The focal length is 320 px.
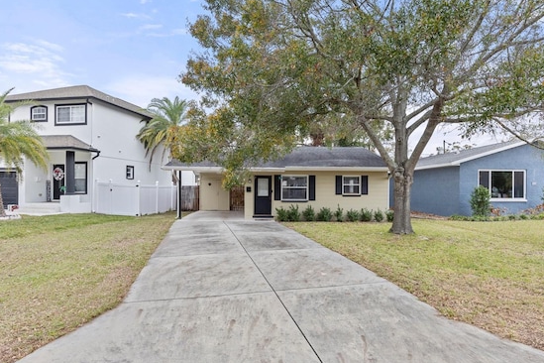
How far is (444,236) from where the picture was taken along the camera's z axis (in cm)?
939

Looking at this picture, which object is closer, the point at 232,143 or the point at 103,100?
the point at 232,143

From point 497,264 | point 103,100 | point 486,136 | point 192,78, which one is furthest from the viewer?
point 103,100

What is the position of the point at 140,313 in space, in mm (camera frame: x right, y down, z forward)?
(-1650, 1662, 4033)

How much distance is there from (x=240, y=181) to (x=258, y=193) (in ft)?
10.00

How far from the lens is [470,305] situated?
4.13 meters

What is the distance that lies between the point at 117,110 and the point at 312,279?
670 inches

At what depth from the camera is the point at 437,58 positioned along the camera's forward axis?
6.00 meters

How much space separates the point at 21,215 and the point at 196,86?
9336 millimetres

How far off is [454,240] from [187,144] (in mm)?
8018

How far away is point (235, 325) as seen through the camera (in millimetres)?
3627

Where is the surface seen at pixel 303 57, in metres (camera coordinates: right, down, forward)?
(0.69, -2.69, 6.94)

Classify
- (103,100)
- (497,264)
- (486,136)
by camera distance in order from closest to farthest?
1. (497,264)
2. (486,136)
3. (103,100)

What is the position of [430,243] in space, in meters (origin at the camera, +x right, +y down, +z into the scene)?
(4.25, 1.66, 8.33)

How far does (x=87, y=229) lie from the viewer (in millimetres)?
10915

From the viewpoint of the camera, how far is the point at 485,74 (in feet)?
21.9

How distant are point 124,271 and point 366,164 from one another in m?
11.0

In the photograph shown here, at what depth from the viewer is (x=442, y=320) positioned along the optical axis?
3705 mm

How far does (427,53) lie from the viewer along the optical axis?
19.7ft

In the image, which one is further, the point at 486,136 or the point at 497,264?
the point at 486,136

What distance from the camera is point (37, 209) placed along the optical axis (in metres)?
15.3

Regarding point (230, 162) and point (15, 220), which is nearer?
point (230, 162)

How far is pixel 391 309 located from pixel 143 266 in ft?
15.3
